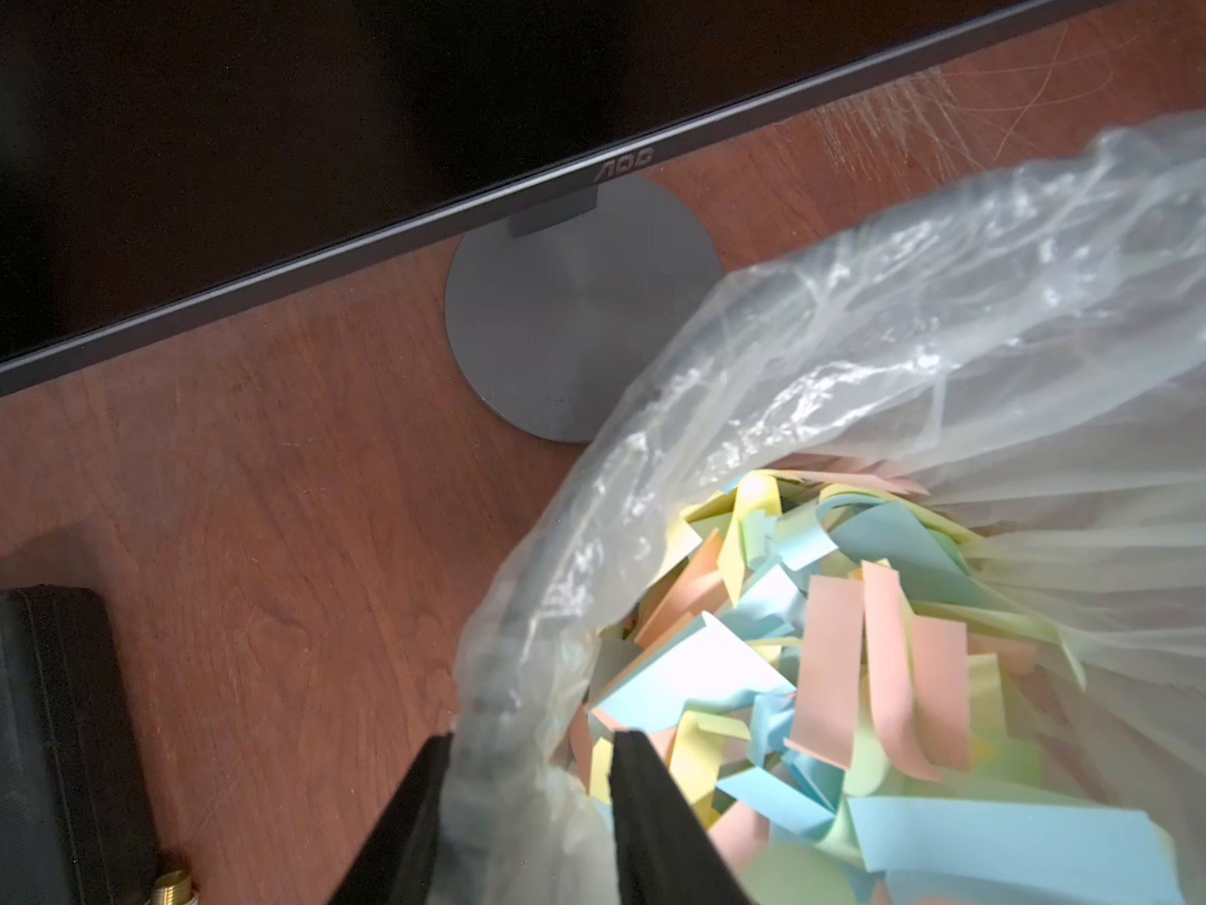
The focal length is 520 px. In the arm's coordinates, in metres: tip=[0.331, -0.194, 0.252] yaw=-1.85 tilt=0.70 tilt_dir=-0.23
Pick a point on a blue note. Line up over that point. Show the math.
Blue note: pixel (1089, 855)
Going straight down, the gripper lands at: (543, 739)
Offset right in the image ≈ 0.153 m
Offset up in the image ≈ -0.045 m
Image right, in the arm's axes = (cos(yaw), sin(yaw)) = (cos(-1.85), sin(-1.85)) = (-0.276, -0.961)
Image up, in the arm's axes = (-sin(yaw), cos(yaw)) = (0.961, -0.276)
Move = offset right · image right + offset up · image up = 0.153 · (-0.276, -0.961) + (-0.045) · (0.961, -0.276) = (-0.085, -0.135) m
New position = tip + move = (0.331, -0.194) + (-0.085, -0.135) = (0.246, -0.329) m
Length of the move = √((-0.085)² + (-0.135)²) = 0.160 m
Already lined up (within 0.02 m)? 0.160 ≥ 0.02, so no
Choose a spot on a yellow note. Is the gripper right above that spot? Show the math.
Yellow note: pixel (703, 733)
Going straight down, the gripper lands at: (543, 739)
Offset right in the image ≈ 0.052 m
Offset up in the image ≈ -0.023 m
Image right, in the arm's axes = (cos(yaw), sin(yaw)) = (cos(-1.85), sin(-1.85)) = (-0.276, -0.961)
Image up, in the arm's axes = (-sin(yaw), cos(yaw)) = (0.961, -0.276)
Move = offset right · image right + offset up · image up = 0.052 · (-0.276, -0.961) + (-0.023) · (0.961, -0.276) = (-0.036, -0.044) m
New position = tip + move = (0.331, -0.194) + (-0.036, -0.044) = (0.295, -0.238) m
Length of the move = √((-0.036)² + (-0.044)²) = 0.057 m
Lined up (within 0.02 m)? 0.057 ≥ 0.02, so no
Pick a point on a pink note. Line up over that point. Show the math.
Pink note: pixel (827, 694)
Going straight down, the gripper lands at: (543, 739)
Offset right in the image ≈ 0.091 m
Offset up in the image ≈ -0.008 m (measured in the arm's xy plane; from this camera angle, the point appears above the landing spot)
Image right, in the arm's axes = (cos(yaw), sin(yaw)) = (cos(-1.85), sin(-1.85)) = (-0.276, -0.961)
Image up, in the arm's axes = (-sin(yaw), cos(yaw)) = (0.961, -0.276)
Move = offset right · image right + offset up · image up = 0.091 · (-0.276, -0.961) + (-0.008) · (0.961, -0.276) = (-0.033, -0.085) m
New position = tip + move = (0.331, -0.194) + (-0.033, -0.085) = (0.298, -0.279) m
Length of the move = √((-0.033)² + (-0.085)²) = 0.091 m
Already lined up (within 0.02 m)? 0.091 ≥ 0.02, so no
